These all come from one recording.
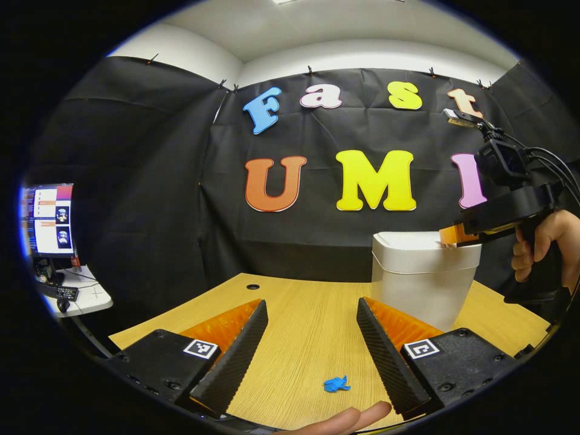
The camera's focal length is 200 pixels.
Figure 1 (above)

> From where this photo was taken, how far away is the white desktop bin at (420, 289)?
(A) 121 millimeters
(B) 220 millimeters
B
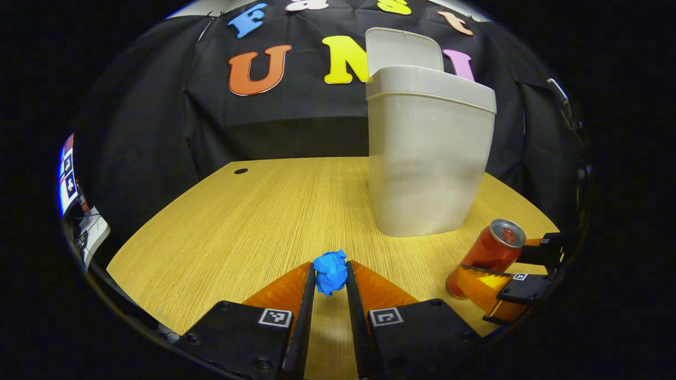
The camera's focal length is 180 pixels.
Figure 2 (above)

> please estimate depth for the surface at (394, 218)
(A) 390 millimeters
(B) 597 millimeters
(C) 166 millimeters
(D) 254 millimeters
D
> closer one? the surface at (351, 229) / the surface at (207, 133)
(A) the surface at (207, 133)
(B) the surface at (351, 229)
B
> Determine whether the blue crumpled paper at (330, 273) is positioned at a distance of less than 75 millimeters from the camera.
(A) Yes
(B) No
B
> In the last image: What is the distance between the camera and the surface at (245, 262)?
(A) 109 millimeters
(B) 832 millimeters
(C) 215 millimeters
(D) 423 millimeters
C
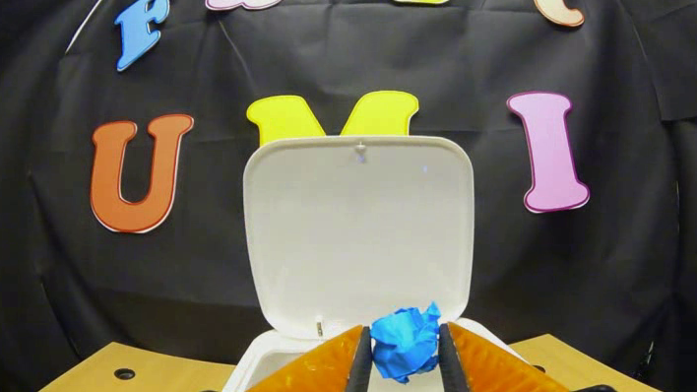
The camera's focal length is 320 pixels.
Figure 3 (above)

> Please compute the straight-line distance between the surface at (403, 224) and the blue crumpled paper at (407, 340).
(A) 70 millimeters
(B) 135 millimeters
B
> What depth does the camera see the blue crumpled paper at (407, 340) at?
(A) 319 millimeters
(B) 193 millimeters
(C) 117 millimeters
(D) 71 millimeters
C
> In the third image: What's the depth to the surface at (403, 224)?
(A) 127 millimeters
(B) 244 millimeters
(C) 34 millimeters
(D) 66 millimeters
B
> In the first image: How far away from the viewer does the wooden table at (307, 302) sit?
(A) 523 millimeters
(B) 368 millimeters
A
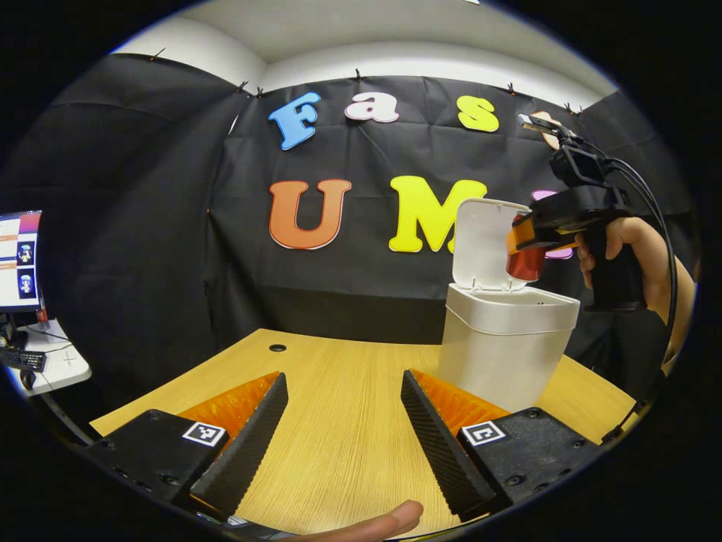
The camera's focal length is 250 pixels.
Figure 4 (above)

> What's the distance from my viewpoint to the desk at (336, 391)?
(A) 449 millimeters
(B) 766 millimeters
A
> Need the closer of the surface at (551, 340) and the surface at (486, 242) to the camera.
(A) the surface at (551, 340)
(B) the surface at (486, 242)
A
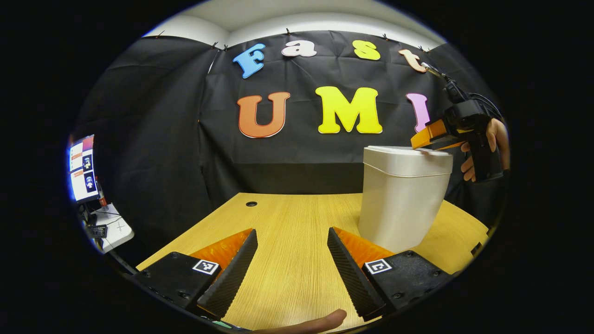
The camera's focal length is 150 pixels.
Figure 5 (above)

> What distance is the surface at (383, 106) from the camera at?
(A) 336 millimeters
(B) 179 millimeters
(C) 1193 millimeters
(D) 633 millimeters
D
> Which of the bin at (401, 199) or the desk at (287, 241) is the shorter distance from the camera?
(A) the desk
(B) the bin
B
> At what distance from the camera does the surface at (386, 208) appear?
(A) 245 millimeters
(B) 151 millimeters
A
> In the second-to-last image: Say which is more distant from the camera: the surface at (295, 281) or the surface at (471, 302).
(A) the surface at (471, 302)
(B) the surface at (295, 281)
B
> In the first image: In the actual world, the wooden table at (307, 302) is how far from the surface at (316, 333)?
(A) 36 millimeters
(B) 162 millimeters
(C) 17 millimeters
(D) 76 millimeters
B
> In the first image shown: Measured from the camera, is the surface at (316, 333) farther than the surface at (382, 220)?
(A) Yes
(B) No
B
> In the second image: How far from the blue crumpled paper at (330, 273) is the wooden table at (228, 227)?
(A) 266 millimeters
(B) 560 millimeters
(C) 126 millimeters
A
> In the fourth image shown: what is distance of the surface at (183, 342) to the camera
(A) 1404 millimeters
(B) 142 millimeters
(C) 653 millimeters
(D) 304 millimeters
C
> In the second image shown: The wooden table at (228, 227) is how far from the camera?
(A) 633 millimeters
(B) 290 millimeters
B
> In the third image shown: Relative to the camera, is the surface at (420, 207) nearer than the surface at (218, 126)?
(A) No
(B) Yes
B
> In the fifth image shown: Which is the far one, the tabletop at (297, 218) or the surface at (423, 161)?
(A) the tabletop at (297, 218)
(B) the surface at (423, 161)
A
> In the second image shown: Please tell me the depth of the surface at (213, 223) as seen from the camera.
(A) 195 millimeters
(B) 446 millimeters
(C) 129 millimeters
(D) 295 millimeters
D
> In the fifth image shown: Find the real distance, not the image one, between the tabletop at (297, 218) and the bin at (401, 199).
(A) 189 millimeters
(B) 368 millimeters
B
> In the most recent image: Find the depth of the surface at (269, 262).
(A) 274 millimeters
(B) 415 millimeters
A
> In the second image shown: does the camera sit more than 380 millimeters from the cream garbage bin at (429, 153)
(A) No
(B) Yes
A
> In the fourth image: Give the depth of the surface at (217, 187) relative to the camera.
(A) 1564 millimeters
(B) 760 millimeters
B
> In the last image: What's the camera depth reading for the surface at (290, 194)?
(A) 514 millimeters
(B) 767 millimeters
B
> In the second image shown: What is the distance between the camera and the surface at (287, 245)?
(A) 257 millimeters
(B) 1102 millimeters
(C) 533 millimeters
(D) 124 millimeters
A
